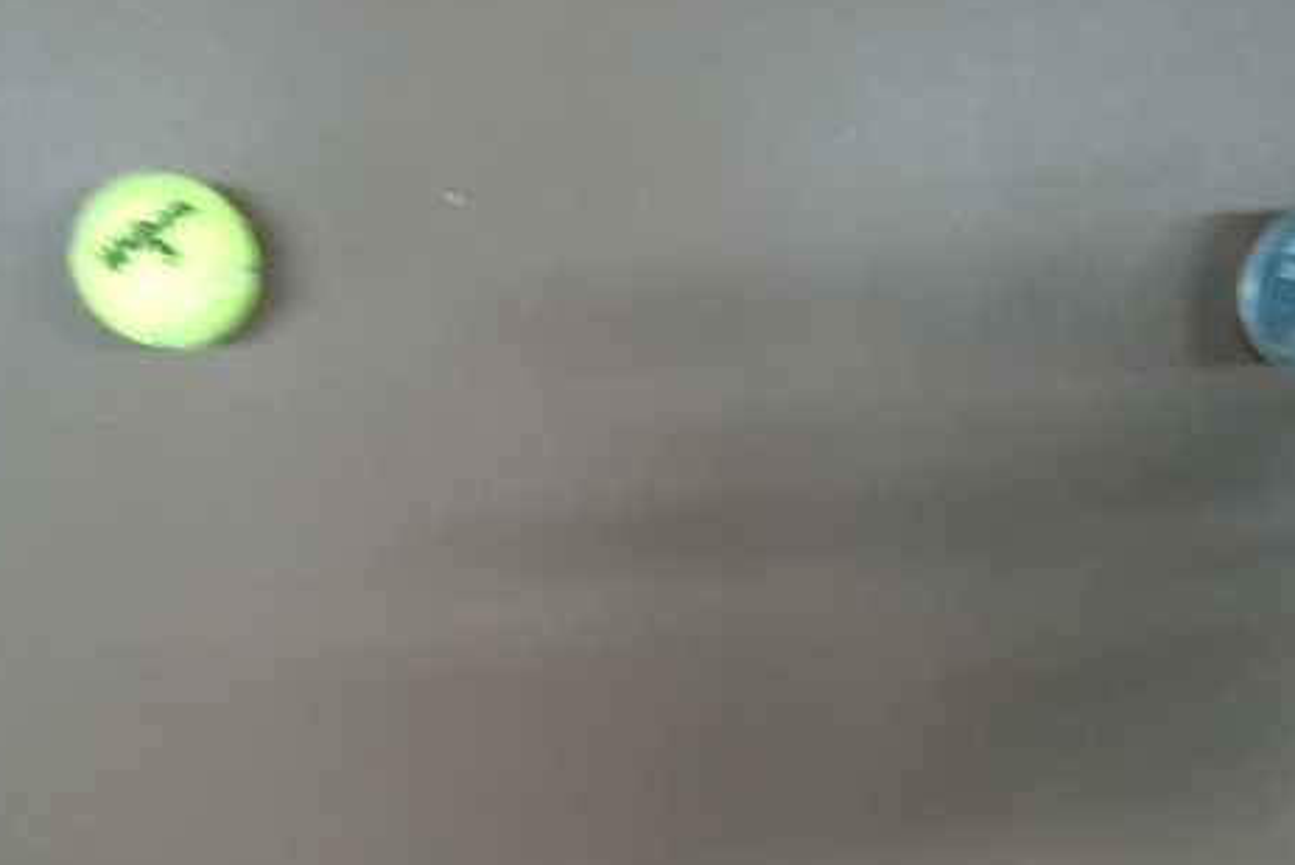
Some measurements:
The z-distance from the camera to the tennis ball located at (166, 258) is 16.1 inches.
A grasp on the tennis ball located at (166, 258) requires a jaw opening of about 2.8 inches.
